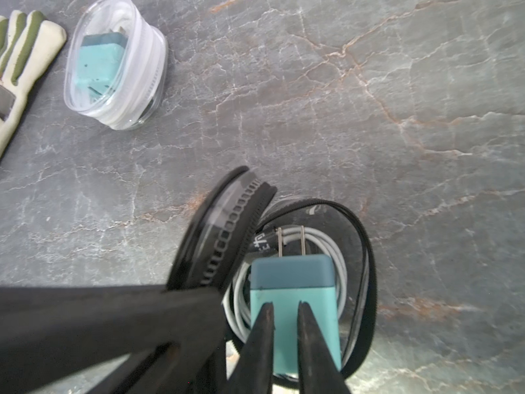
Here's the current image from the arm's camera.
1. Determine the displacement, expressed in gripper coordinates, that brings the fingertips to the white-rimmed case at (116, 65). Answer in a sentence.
Move 138 mm to the left, 94 mm up and 141 mm forward.
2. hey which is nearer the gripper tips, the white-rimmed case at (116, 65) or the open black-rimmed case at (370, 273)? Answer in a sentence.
Pretty sure it's the open black-rimmed case.
